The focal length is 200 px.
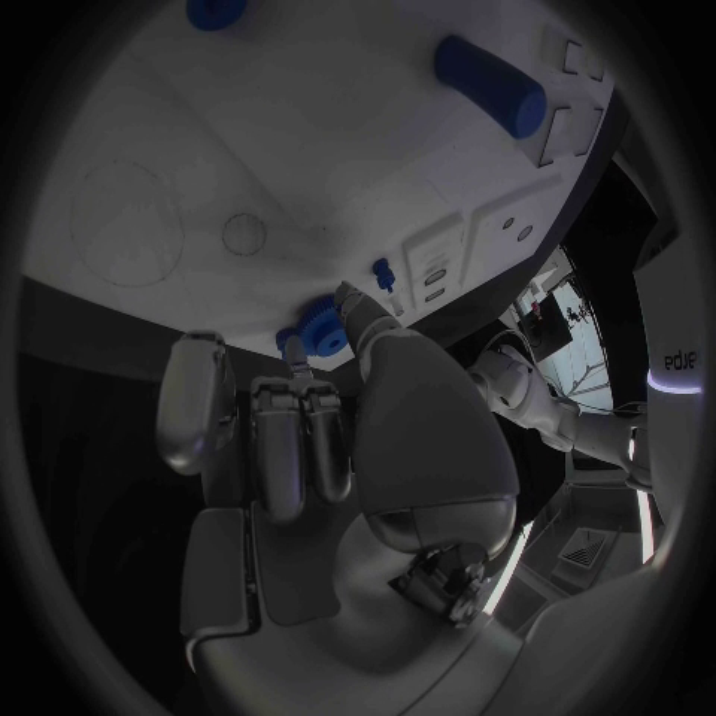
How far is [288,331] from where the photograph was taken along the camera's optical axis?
0.567 ft

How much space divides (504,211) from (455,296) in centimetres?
14.4

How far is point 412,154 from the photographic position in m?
0.069

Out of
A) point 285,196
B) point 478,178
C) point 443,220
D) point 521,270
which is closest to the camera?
point 285,196

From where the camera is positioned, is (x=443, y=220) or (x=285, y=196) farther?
(x=443, y=220)

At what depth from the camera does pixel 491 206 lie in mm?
122

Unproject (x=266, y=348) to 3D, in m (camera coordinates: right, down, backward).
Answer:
(-0.085, -0.007, -0.187)

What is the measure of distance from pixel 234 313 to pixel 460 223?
17.8 centimetres

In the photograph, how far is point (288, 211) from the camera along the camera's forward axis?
0.260 feet

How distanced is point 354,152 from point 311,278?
80 mm

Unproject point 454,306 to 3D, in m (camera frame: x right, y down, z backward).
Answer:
(0.171, -0.069, -0.309)

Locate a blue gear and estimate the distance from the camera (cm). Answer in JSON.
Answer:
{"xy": [315, 324], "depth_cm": 16.5}

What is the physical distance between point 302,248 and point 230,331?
0.083 meters

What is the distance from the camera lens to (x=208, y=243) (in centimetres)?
7.8

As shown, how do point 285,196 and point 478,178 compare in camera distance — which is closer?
point 285,196

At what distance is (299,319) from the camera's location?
171 mm

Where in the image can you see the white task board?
(224, 151)

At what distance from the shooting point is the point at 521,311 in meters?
1.298

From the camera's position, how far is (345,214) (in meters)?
0.100
